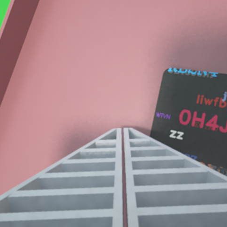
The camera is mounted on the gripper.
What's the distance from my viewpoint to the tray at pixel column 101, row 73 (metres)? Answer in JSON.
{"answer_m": 0.105}
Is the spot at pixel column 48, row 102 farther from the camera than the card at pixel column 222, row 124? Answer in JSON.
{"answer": true}
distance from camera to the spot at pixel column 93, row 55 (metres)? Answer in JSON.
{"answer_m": 0.108}
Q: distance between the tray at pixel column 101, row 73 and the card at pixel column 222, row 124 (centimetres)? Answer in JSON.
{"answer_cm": 5.7}
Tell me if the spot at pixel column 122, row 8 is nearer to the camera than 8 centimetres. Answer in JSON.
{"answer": false}
